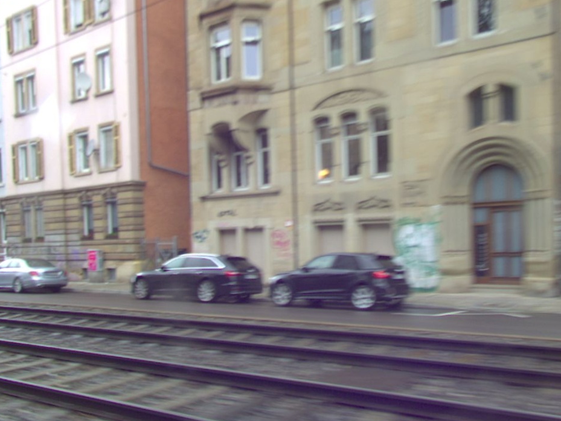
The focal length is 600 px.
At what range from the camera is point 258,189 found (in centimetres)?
2177

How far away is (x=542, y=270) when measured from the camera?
625 inches

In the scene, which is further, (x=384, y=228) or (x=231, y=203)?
(x=231, y=203)

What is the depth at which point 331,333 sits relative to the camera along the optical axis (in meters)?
9.07

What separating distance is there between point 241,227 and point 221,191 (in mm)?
1632

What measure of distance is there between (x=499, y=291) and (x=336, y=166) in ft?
21.2

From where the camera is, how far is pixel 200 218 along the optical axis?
23627 mm

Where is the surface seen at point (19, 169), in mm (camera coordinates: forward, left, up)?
(31519, 13640, 2061)

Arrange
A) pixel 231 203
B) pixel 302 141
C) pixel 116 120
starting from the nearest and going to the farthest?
pixel 302 141
pixel 231 203
pixel 116 120

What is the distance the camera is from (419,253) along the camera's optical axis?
59.2 ft

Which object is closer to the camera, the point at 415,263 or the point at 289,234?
the point at 415,263

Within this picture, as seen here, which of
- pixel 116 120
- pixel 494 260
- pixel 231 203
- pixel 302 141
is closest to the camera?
pixel 494 260

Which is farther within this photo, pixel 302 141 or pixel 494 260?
pixel 302 141

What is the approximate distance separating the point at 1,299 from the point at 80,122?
14822 mm

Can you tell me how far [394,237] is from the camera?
61.4ft

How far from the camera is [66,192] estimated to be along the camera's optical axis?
2934 cm

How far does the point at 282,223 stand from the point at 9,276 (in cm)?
1207

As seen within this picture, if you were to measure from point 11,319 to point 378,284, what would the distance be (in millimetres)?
8187

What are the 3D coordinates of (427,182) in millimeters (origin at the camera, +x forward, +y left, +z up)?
(17945, -4344, 805)

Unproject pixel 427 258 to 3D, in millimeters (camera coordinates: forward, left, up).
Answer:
(17885, -4357, -1377)

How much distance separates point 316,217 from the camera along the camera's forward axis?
20395 millimetres

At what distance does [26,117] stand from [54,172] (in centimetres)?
373

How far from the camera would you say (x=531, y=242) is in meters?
16.4
